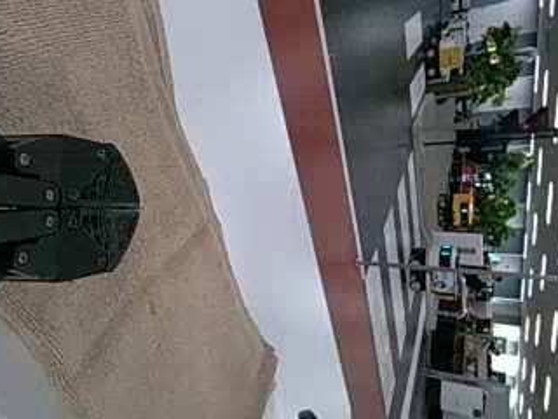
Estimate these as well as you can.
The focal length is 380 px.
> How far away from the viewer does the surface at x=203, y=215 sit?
0.33 metres
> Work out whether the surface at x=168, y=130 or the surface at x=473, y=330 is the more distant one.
the surface at x=473, y=330
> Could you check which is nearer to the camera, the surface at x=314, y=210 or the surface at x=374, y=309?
the surface at x=314, y=210
